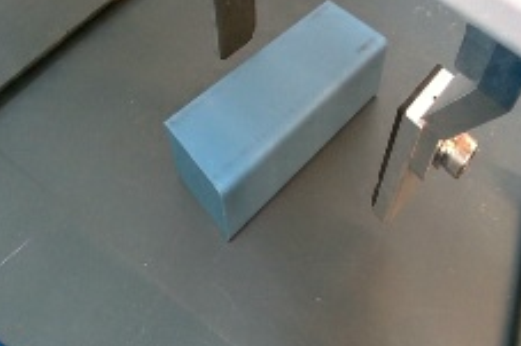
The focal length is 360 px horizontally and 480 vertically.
Q1. What's the physical length of the light blue block at column 242, row 138? Roughly is fine. Say it as you would aloud.
A1. One hundred one millimetres.

Q2. Along the viewing direction, how far away is the light blue block at column 242, row 138? Roughly is fine. Say it as you would aloud.
A2. One hundred forty-one millimetres.

